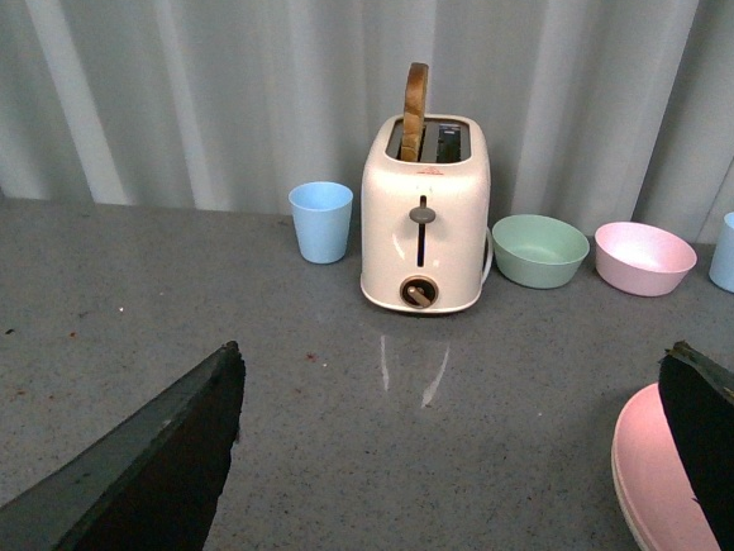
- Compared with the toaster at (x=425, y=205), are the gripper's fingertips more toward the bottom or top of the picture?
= Bottom.
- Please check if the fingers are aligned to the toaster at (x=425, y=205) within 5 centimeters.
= Nope.
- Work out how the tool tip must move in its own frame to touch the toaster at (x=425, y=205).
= Right by 1.2 centimeters; down by 12.9 centimeters; forward by 35.9 centimeters.
